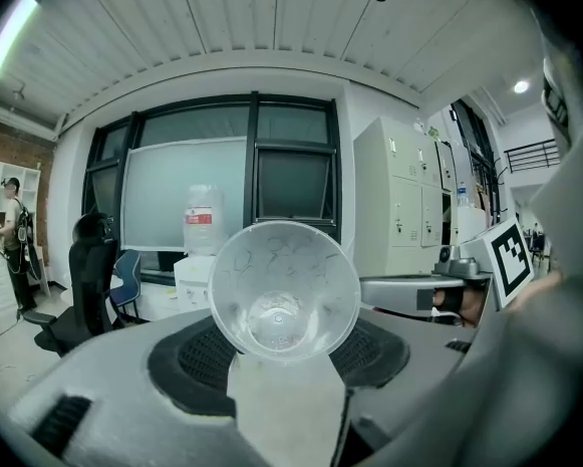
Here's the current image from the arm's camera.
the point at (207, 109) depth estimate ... 135.1cm
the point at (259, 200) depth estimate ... 154.3cm
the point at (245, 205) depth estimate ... 135.6cm
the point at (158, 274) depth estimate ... 142.1cm
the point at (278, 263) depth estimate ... 9.0cm
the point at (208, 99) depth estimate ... 126.7cm
